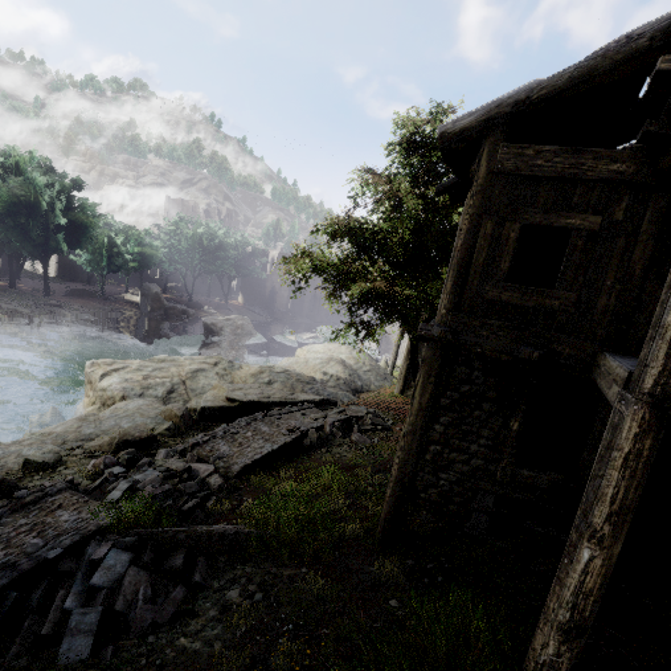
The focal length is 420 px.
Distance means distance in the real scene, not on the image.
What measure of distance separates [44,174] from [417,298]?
38.2 m

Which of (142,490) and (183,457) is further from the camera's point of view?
(183,457)

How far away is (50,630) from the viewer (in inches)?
212

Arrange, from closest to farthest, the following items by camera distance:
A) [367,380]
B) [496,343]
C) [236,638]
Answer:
[236,638] → [496,343] → [367,380]

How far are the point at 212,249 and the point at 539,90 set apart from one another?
5606 cm

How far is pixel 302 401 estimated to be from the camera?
60.6 feet

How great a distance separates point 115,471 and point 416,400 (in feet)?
24.9

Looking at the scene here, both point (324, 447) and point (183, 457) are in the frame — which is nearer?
point (183, 457)

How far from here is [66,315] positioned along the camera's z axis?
38070 millimetres

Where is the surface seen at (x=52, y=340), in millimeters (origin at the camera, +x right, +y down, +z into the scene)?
(-20813, 428, 31733)

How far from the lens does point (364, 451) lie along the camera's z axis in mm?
13716

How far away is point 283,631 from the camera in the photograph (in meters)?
5.40

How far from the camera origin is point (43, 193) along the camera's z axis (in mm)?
36782

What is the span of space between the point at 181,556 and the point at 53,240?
130ft

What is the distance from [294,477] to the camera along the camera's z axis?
11.1 metres

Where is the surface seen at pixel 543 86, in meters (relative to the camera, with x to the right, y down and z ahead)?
(3.00, -3.58, 6.13)

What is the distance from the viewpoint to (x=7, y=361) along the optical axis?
26204mm

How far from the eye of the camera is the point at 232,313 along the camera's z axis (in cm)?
6449

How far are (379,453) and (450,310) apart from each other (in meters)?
8.07

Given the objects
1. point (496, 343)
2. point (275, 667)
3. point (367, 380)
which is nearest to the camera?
point (275, 667)

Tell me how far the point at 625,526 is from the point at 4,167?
49401mm

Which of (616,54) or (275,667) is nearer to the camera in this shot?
(275,667)

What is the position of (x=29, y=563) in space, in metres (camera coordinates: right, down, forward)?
(-4.59, 3.44, 6.40)
